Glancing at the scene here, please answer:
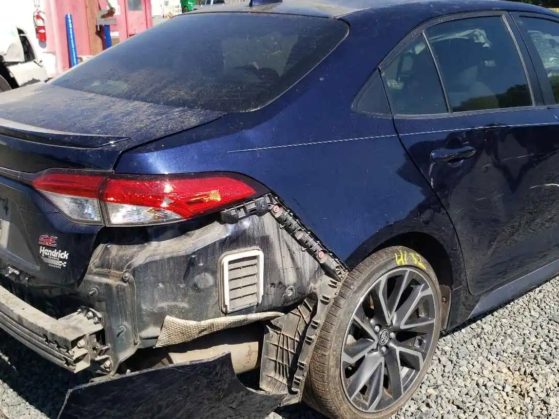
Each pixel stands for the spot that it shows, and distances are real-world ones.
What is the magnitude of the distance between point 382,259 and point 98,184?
113 centimetres

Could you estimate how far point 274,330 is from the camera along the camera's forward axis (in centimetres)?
237

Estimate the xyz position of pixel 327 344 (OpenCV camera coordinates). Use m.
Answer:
(0.18, 0.51, 2.42)

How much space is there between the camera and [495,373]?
3136 millimetres

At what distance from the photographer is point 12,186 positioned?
7.54 ft

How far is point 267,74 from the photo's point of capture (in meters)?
2.52

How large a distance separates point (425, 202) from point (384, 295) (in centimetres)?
42

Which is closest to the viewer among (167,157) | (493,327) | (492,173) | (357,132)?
(167,157)

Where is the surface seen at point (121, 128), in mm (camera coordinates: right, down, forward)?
(-524, -267, 2188)

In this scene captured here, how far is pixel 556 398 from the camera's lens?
292cm

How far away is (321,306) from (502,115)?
4.55ft

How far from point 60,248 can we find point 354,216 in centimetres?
103

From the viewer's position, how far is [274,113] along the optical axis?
7.55 feet

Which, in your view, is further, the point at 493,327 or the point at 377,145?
the point at 493,327

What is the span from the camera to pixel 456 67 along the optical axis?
298 centimetres

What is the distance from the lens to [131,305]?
203 centimetres

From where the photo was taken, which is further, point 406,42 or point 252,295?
point 406,42

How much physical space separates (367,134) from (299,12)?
0.82 metres

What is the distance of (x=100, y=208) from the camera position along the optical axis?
6.70 ft

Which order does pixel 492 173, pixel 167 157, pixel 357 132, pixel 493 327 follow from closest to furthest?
pixel 167 157, pixel 357 132, pixel 492 173, pixel 493 327

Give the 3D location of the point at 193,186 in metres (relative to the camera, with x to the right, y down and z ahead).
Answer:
(-0.27, -0.07, 2.06)

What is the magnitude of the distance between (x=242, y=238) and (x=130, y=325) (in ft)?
1.47

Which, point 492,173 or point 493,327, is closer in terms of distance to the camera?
point 492,173
